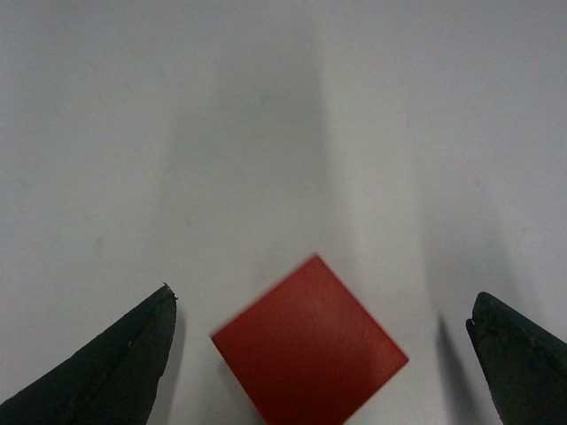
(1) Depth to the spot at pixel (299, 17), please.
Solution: The depth is 166 mm.
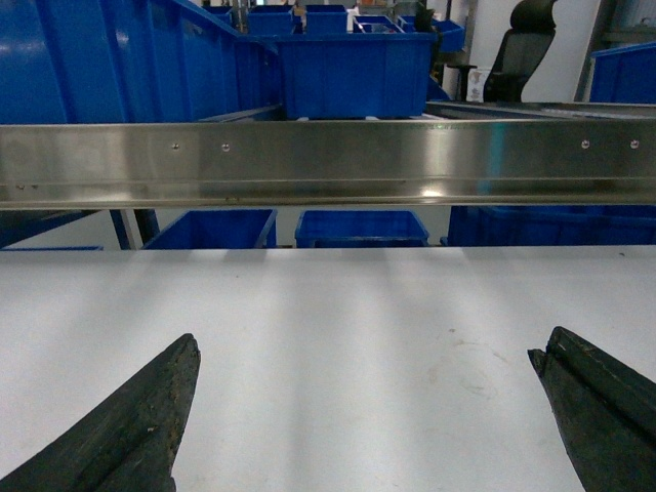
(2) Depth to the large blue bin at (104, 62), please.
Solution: The depth is 441 mm.
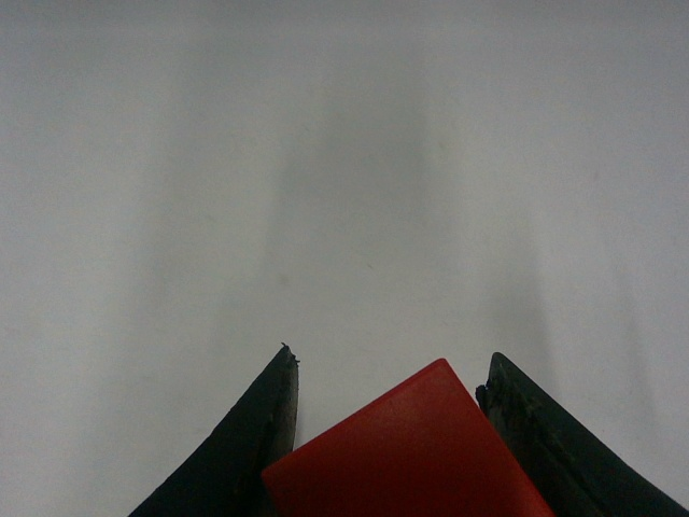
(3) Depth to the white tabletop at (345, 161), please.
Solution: The depth is 192 mm.
